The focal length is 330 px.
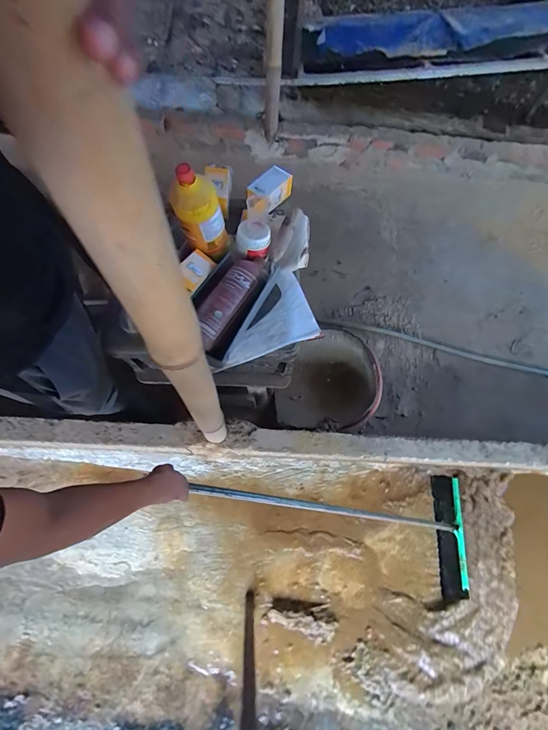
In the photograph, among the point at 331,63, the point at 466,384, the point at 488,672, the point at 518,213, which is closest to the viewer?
the point at 488,672

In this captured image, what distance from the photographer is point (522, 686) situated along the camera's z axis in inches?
40.99

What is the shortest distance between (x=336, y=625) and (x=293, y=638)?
14.5cm

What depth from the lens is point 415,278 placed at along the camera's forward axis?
1.60 meters

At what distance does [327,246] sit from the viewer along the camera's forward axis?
1634 mm

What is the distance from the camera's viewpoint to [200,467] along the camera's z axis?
1232 mm

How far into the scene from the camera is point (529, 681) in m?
1.05

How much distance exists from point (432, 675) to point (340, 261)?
160.1cm

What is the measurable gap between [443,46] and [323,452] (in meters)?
2.15

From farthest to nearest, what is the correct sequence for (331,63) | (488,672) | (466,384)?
(331,63)
(466,384)
(488,672)

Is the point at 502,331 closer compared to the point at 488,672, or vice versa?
the point at 488,672

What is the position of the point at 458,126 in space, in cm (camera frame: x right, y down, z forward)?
(112.6, -145.5, 202.0)

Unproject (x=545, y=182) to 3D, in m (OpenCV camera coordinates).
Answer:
(1.440, -0.972, 1.759)

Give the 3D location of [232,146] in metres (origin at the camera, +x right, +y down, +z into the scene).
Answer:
(-0.218, -1.158, 1.755)

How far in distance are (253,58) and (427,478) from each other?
264.4 cm

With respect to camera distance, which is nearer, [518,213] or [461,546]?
[461,546]

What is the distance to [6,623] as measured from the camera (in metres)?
1.02

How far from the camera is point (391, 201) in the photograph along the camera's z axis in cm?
169.3

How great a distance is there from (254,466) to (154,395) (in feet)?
1.50

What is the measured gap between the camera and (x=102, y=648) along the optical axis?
1009 millimetres

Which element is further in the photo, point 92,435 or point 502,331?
point 502,331

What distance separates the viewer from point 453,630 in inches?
42.44

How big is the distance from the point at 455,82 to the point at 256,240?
214.7 cm
